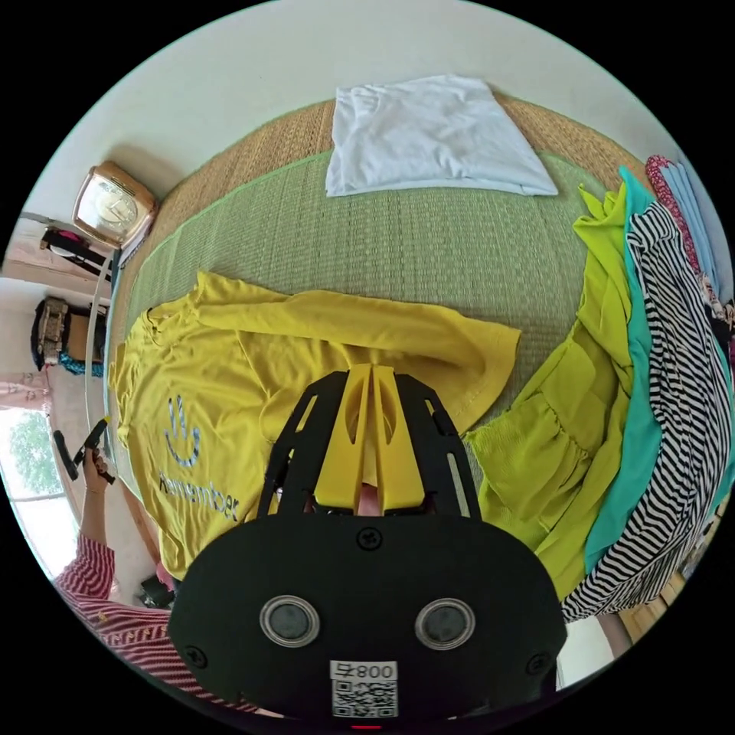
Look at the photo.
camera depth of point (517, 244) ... 7in
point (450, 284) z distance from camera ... 8in
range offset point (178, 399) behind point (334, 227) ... 3in
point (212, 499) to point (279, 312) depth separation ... 2in
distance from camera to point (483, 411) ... 8in
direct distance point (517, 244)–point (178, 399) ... 23in
